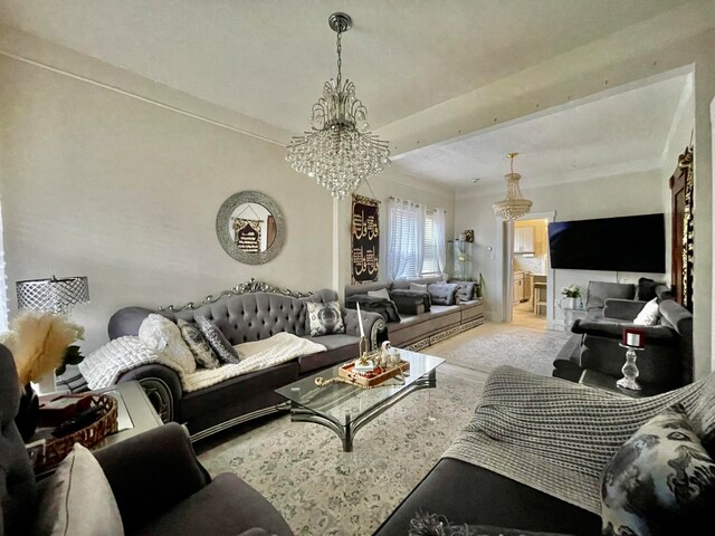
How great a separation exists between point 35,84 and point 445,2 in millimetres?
2767

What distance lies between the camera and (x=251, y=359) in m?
2.54

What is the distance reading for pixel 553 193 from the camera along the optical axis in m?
5.55

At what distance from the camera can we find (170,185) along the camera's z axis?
2752mm

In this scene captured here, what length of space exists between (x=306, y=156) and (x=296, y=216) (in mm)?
1487

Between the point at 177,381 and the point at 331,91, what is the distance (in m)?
2.28

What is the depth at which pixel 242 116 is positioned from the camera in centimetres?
319

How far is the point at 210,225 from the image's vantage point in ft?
9.89

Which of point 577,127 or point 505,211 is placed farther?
point 505,211

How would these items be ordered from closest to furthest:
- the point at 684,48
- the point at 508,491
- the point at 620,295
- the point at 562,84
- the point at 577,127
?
the point at 508,491 → the point at 684,48 → the point at 562,84 → the point at 577,127 → the point at 620,295

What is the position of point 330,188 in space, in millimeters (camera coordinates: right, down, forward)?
(-221, -644, 2484)

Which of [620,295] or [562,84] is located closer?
[562,84]

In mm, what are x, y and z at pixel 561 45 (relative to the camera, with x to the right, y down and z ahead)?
(1444, -1579, 2182)

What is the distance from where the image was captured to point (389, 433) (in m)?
2.28

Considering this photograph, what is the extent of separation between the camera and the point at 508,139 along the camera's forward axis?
378 centimetres

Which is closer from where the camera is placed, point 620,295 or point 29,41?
point 29,41

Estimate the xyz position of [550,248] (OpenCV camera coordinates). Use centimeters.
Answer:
(336, -34, 536)

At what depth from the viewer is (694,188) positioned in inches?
79.2

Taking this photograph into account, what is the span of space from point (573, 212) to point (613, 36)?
3.84m

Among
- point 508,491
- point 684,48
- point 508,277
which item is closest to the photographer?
point 508,491

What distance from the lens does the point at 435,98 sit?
2924 mm

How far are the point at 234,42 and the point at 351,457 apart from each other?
291cm

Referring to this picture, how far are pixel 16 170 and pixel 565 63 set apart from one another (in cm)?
397
